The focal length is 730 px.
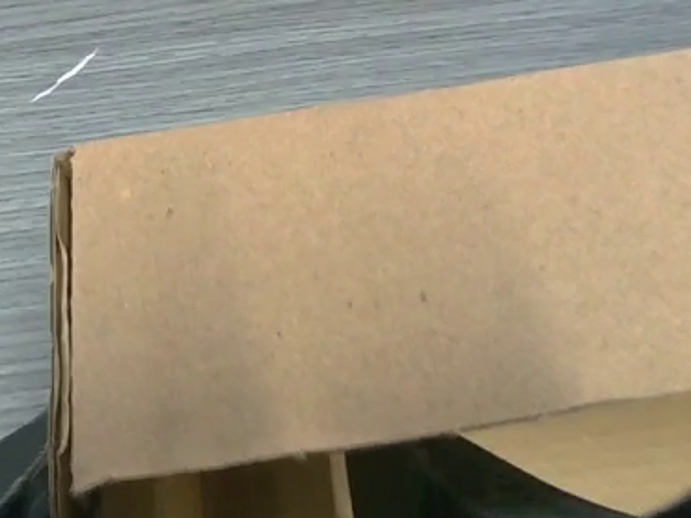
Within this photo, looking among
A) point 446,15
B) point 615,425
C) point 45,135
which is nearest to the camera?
point 615,425

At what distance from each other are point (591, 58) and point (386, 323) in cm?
16.4

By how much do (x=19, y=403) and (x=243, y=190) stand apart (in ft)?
0.35

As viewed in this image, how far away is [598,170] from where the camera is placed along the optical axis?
0.10m

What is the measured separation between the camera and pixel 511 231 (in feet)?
0.30

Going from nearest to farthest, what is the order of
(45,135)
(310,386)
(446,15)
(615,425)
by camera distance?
(310,386), (615,425), (45,135), (446,15)

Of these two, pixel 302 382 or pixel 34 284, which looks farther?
pixel 34 284

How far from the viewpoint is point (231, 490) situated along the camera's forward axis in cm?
16.1

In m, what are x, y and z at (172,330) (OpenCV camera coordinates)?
(-0.021, 0.009, 0.086)

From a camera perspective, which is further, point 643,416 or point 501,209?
point 643,416

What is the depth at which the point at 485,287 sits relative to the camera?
0.289 feet

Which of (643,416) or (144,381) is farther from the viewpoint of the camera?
(643,416)

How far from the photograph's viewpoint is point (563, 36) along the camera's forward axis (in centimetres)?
22.5

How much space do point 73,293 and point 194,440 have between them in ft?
0.08

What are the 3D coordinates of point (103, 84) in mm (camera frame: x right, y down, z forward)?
(-71, -51, 210)

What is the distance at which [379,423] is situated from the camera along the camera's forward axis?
3.20 inches

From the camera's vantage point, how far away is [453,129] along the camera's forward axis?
99mm

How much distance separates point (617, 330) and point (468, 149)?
0.095 feet

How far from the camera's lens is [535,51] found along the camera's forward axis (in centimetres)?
22.2

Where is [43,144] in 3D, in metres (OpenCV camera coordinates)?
(-0.085, -0.033, 0.200)

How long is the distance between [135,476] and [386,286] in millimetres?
36

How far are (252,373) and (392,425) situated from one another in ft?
0.06

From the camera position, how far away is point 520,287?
8.8 centimetres
